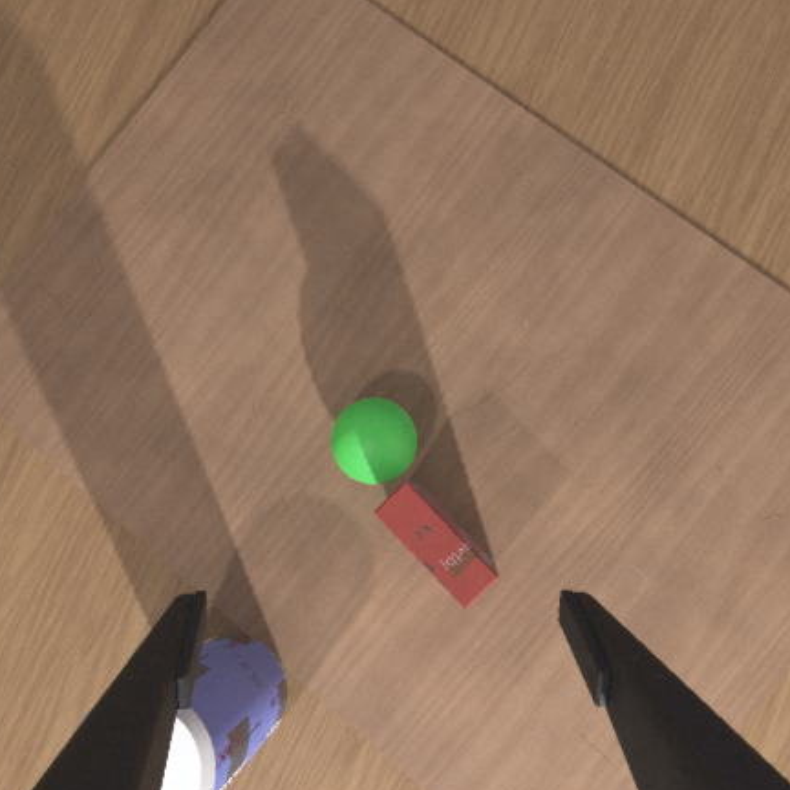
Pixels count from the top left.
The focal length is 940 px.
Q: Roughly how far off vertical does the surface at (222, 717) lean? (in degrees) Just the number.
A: 0
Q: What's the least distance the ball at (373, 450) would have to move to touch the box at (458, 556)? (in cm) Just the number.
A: 0.7
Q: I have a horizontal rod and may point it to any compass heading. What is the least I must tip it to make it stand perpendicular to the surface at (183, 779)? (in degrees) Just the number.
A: 90
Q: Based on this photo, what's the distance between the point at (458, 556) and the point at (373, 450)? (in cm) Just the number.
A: 7.0
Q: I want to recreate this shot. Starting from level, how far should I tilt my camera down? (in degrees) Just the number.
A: 83
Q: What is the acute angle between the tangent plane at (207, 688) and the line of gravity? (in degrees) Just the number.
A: 0
